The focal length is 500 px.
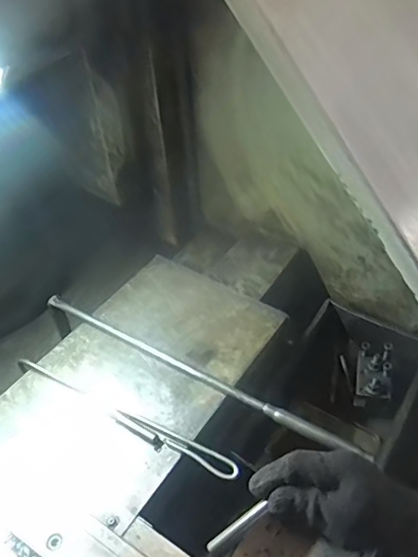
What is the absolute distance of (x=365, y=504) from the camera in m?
0.403

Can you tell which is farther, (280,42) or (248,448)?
(248,448)

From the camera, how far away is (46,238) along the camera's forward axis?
1132 millimetres

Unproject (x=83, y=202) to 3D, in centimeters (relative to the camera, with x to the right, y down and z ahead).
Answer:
(-27.0, -16.3, 108.7)

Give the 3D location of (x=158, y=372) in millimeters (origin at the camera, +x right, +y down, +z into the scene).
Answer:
(-79, 147, 770)

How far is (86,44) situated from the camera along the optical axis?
805 mm

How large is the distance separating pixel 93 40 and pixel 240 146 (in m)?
0.317

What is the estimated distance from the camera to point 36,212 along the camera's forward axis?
1.094m

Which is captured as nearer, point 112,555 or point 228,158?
point 112,555

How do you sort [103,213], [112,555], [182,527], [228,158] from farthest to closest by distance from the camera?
[103,213] > [228,158] > [182,527] > [112,555]

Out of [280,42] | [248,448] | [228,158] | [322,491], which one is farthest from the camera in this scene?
[228,158]

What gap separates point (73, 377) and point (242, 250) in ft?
1.469

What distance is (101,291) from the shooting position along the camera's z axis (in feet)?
3.982

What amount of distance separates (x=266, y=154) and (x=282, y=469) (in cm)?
65.7

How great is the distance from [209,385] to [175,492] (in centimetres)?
16.4

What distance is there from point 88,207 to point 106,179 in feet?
0.413

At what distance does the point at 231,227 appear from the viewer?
1121 millimetres

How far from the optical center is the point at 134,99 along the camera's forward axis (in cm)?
93.1

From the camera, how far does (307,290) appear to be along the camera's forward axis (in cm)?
103.8

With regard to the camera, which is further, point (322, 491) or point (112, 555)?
point (112, 555)

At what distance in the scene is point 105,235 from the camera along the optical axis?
1144 millimetres

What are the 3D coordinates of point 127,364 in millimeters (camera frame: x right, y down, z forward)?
(-127, 136, 780)

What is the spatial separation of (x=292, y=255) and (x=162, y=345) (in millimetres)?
349
